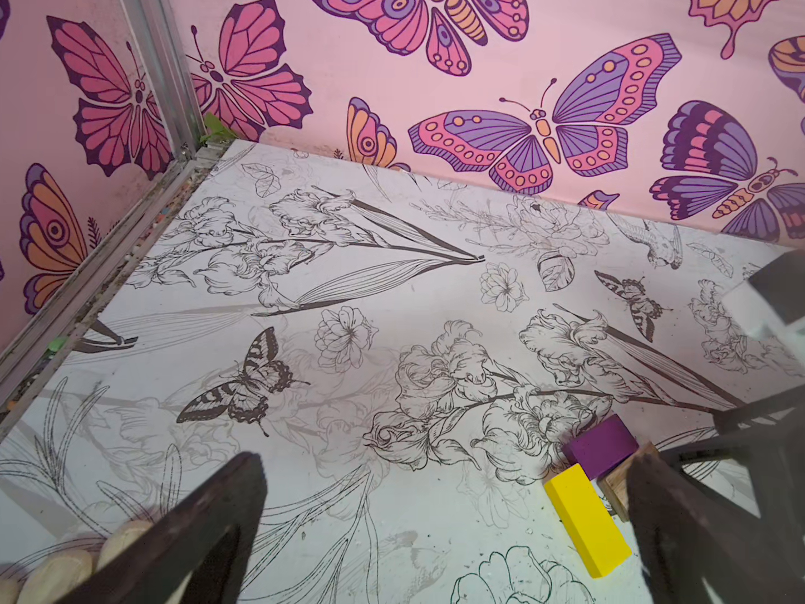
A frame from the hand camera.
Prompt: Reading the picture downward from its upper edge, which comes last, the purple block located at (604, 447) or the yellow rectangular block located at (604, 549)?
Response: the yellow rectangular block

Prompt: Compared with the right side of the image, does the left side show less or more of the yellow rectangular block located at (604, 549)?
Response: less

